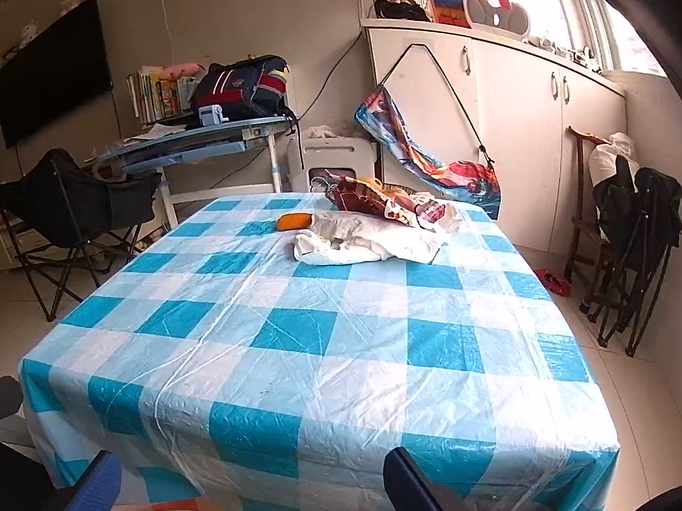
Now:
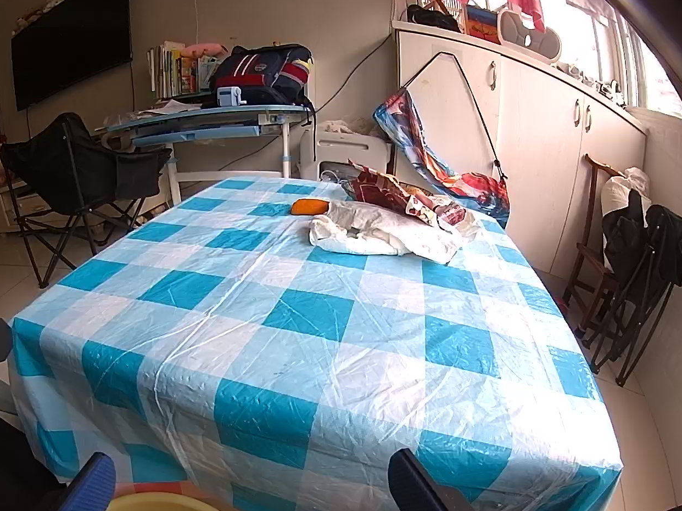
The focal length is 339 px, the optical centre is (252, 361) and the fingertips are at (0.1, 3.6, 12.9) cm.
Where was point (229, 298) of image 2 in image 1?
[219, 324]
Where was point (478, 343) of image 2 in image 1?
[462, 340]
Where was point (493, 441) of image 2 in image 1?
[476, 436]
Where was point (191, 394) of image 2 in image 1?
[188, 418]
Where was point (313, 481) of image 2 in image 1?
[309, 488]
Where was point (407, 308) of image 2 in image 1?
[390, 314]
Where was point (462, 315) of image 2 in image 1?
[445, 314]
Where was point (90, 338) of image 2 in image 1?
[94, 373]
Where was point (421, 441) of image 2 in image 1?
[403, 444]
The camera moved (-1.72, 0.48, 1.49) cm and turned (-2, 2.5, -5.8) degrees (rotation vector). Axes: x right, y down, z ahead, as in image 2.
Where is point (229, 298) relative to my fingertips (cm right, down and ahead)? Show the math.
Same point in image 1: (219, 324)
Lens distortion: small
With the camera's turn undone = (219, 324) rotated by (2, -2.5, 5.8) degrees = (208, 308)
Parallax in x = 208 - 229 = -21 px
Pixels from centre = 208 - 252 = -44 px
Depth = (focal length × move right - pixels from centre × move ahead) / parallax = (339 × (-1.72) - (-44) × 1.49) / (-21) = (-583.08 - (-65.56)) / (-21) = -517.52 / (-21) = 24.6 cm
Right of the camera = (x - centre x) × depth / focal length = (229 - 252) × 24.6 / 339 = -1.7 cm
Down from the camera = (y - centre y) × depth / focal length = (298 - 361) × 24.6 / 339 = -4.6 cm
From the fingertips = (right, down, depth) - fingertips = (-1.7, -4.6, 24.6) - (0.1, 3.6, 12.9) = (-1.8, -8.2, 11.7) cm
Between the fingers? no
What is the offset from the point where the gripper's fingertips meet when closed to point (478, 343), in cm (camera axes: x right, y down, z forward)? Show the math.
Same point in image 1: (462, 340)
Lens distortion: too large to triangulate
Depth by eye ≈ 19.6 cm
Right of the camera ≈ 15.6 cm
Down from the camera ≈ -1.2 cm
From the fingertips = (right, down, depth) - fingertips = (15.6, -1.2, 19.6) - (0.1, 3.6, 12.9) = (15.5, -4.8, 6.7) cm
Between the fingers? no
